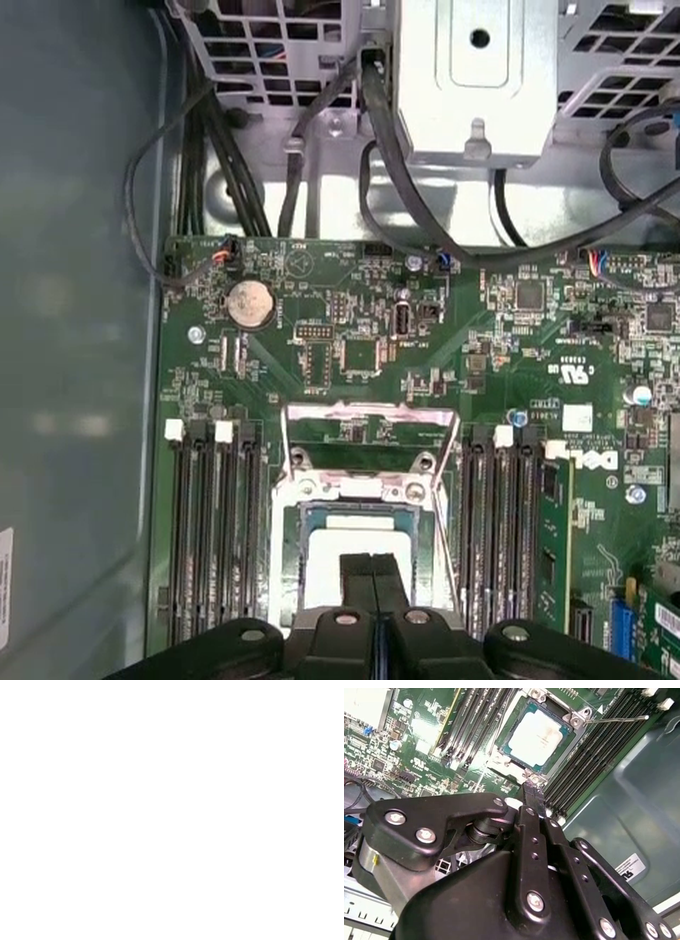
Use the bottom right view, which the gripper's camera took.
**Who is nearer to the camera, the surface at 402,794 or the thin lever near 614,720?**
the thin lever near 614,720

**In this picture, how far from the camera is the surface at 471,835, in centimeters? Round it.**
11 cm

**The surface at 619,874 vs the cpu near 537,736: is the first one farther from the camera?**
no

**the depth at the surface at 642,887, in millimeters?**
146 mm

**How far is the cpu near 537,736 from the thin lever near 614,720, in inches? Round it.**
3 in

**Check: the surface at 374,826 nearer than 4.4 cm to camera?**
no

